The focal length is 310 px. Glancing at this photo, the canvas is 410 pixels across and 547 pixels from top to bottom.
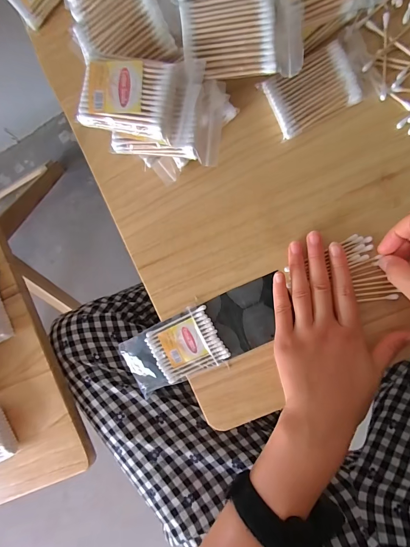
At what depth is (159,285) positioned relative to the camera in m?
0.321

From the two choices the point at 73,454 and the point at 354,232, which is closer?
the point at 354,232

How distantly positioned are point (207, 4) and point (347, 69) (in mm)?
126

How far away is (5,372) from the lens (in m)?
0.365

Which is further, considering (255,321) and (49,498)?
(49,498)

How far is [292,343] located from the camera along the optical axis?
0.262 metres

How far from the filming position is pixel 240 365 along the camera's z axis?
0.301 m

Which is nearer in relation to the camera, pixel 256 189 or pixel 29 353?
pixel 256 189

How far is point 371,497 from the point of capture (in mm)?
270

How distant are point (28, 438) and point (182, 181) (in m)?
0.337

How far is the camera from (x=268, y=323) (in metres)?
0.298

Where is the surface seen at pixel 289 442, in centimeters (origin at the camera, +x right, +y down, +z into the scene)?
(6.4, 12.8, 22.1)

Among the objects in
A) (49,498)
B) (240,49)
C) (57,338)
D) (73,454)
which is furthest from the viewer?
(49,498)

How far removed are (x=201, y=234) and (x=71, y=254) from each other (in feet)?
2.423

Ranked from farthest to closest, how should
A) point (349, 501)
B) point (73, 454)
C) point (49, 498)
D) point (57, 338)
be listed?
point (49, 498)
point (57, 338)
point (73, 454)
point (349, 501)

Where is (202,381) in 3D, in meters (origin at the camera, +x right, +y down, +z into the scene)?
(-0.003, 0.111, 0.308)

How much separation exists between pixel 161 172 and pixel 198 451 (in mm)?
287

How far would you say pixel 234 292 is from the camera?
0.304 meters

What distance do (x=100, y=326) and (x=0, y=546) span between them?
3.846 feet

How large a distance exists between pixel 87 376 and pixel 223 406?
160 millimetres

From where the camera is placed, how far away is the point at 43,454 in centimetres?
35.0

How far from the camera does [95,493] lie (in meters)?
0.930

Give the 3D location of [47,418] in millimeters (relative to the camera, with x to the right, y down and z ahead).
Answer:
(-179, 166, 350)
